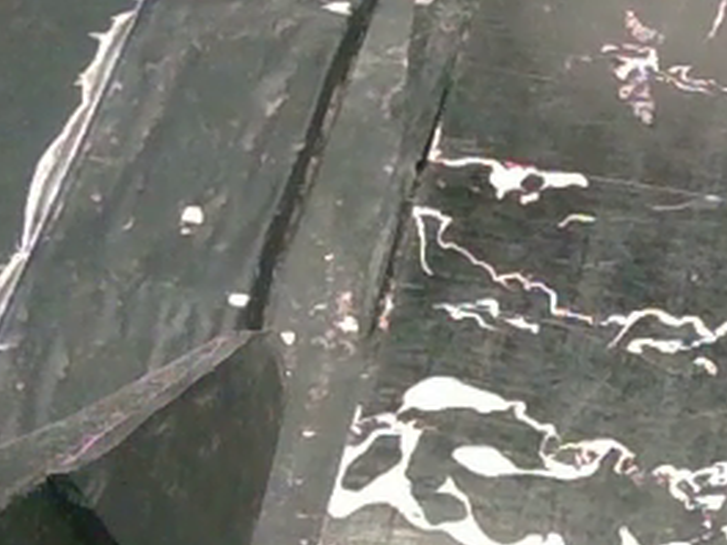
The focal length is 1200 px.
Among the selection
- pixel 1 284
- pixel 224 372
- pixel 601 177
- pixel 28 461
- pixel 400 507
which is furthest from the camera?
pixel 1 284

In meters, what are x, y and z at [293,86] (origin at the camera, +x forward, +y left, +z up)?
(0.361, 0.019, 0.055)

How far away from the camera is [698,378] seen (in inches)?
11.63

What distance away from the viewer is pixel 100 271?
1.138 feet

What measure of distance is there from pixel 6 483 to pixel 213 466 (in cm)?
3.3

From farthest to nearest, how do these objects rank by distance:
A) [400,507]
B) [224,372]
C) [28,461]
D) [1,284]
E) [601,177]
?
[1,284]
[601,177]
[400,507]
[224,372]
[28,461]

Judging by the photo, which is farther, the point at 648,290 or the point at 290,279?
the point at 290,279

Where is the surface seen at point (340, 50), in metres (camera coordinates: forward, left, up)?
(0.364, 0.006, 0.066)

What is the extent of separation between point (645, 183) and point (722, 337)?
49 mm

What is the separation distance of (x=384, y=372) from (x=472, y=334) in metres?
0.02

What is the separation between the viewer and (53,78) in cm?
37.3

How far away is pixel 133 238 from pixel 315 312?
0.181 ft

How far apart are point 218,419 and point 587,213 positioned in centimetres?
20.4

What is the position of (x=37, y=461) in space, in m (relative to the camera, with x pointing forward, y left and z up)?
(0.109, 0.026, -0.016)

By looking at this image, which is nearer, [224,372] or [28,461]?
[28,461]

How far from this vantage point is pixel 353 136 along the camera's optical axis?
35.5 cm

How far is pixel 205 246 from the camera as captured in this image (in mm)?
345

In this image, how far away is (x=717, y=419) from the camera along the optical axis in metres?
0.29

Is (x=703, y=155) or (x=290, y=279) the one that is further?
(x=290, y=279)

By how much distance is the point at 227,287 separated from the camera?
13.33 inches

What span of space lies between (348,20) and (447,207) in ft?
0.24

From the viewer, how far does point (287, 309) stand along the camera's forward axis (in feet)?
1.11

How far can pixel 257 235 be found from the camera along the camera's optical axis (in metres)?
0.34
